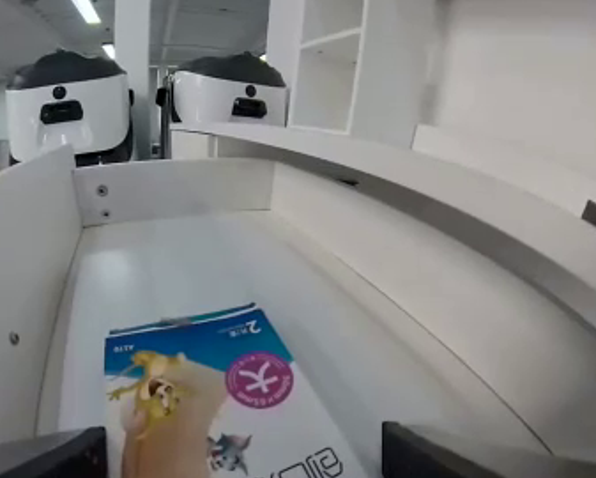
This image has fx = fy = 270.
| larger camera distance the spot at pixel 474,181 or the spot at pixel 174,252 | the spot at pixel 174,252 |
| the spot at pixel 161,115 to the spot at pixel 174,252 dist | 140.7 centimetres |
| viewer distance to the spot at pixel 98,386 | 9.3 centimetres |
